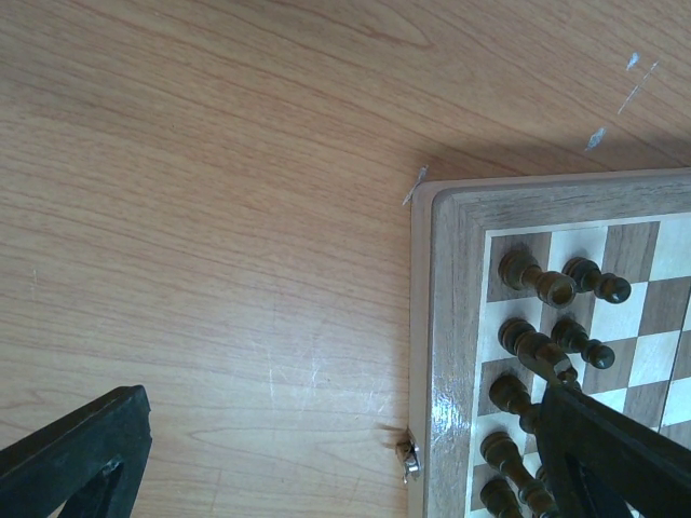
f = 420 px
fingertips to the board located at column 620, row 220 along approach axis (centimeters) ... 11.2
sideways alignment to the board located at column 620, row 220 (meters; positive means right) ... 0.127
